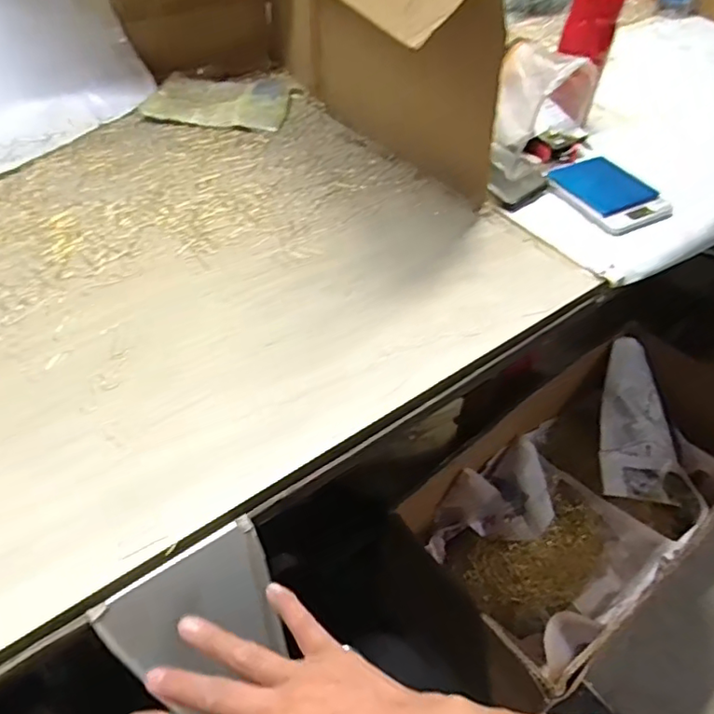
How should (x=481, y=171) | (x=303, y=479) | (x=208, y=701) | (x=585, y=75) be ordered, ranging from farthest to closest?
(x=585, y=75)
(x=481, y=171)
(x=303, y=479)
(x=208, y=701)

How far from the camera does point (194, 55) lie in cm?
94.2

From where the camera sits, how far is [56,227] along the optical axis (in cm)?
65.7

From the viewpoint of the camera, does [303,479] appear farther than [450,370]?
No

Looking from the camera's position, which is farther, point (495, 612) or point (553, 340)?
point (553, 340)

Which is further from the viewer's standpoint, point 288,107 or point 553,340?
point 553,340

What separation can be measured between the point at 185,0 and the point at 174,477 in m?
0.787

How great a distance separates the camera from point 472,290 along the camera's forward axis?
0.607 meters

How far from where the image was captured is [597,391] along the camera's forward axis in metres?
1.017

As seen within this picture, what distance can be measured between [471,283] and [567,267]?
0.109 m

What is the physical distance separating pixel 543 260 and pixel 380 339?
0.715 ft

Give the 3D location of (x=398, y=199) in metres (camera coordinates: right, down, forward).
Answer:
(0.051, -0.194, 0.719)

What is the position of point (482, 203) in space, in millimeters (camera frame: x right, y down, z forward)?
(150, -184, 699)

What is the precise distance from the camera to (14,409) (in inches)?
19.19

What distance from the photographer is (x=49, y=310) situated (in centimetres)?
56.4

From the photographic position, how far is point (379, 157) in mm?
776

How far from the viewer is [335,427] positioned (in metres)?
0.483

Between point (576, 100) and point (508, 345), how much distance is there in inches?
17.70

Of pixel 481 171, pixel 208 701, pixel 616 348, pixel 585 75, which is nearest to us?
pixel 208 701

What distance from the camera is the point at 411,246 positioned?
0.654 m

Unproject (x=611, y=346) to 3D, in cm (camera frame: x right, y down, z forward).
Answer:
(44.3, -1.9, 101.1)

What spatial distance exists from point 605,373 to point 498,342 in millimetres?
552

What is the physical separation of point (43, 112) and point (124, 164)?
16.2 centimetres
